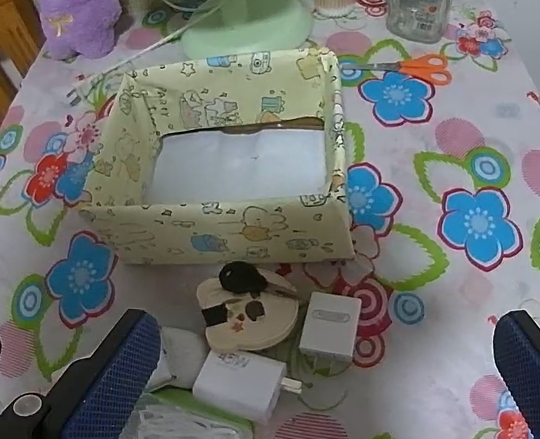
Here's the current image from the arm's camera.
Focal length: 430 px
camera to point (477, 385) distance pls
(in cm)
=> 28.4 cm.
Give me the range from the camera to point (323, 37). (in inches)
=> 19.9 in.
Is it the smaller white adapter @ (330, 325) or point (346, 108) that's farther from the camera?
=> Point (346, 108).
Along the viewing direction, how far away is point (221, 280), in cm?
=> 34.1 cm.
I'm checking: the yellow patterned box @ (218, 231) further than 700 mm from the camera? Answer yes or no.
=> No.
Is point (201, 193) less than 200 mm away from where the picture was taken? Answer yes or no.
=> No.
